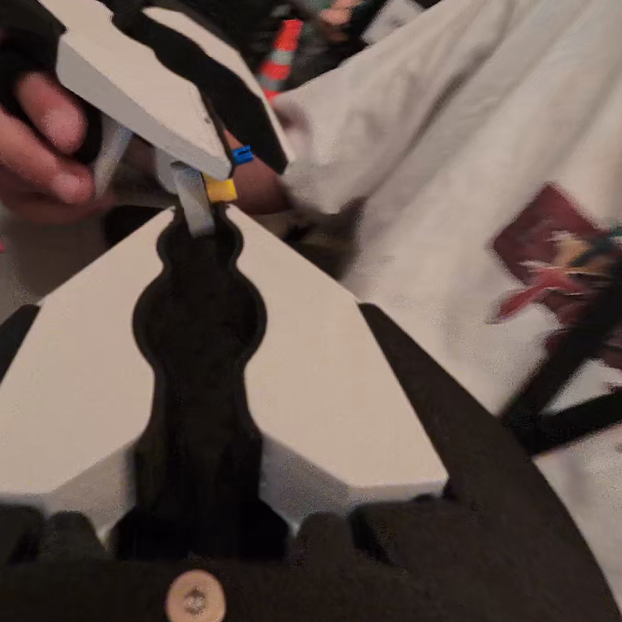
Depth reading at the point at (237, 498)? 226 mm
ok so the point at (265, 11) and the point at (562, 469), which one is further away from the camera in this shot the point at (265, 11)
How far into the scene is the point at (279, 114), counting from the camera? 446 mm
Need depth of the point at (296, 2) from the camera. 3483 mm
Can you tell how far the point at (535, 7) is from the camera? 346 mm
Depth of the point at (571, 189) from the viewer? 306 mm
